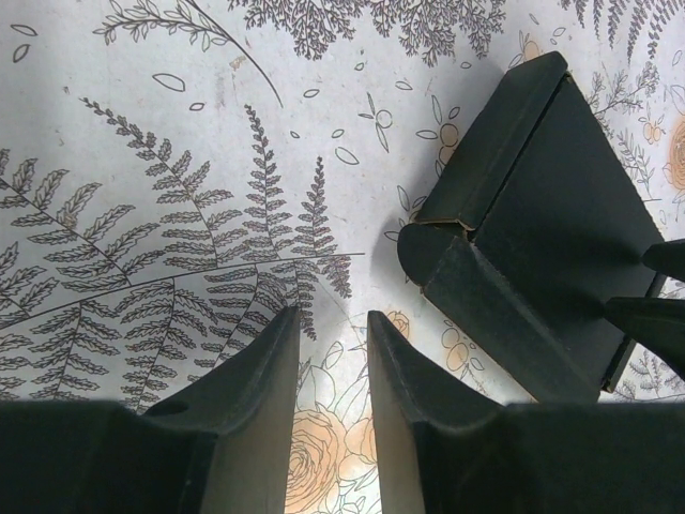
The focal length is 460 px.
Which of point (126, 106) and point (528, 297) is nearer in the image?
point (126, 106)

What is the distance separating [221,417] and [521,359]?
5.40 inches

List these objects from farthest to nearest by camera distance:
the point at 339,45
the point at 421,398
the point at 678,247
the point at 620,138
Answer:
the point at 620,138 → the point at 678,247 → the point at 339,45 → the point at 421,398

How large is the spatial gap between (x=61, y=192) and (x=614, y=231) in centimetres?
20.6

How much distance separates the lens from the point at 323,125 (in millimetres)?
152

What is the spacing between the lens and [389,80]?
163 mm

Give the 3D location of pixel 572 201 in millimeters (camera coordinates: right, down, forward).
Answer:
(90, -22, 179)

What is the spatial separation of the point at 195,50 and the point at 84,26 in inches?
1.08

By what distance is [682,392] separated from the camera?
31.1 centimetres

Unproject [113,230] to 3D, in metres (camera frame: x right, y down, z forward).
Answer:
(-0.061, -0.007, 0.123)

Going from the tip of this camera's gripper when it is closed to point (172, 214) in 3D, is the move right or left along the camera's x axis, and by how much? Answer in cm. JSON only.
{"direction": "left", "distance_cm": 4.6}

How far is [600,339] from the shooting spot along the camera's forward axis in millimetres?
202

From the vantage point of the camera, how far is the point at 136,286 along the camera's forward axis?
0.417 feet

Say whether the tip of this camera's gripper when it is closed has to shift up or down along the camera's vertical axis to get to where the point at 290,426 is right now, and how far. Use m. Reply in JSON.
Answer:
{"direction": "down", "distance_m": 0.022}

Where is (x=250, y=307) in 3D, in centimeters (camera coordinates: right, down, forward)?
(-2.9, 1.6, 14.5)

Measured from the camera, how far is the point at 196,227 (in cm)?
13.4

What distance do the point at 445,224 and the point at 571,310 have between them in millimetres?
72

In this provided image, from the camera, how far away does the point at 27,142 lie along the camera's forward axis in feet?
0.364

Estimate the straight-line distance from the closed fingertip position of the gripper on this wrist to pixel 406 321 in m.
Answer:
0.040

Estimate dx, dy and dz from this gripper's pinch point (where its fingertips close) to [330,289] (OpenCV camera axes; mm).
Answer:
(-2, -9, 10)

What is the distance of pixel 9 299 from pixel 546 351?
17.9 centimetres

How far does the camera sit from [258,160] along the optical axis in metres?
0.142

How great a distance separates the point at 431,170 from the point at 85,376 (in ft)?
0.440

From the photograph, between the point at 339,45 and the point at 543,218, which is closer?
the point at 339,45

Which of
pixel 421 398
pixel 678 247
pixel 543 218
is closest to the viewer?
pixel 421 398

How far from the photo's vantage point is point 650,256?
0.682 feet

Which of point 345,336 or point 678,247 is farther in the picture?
point 678,247
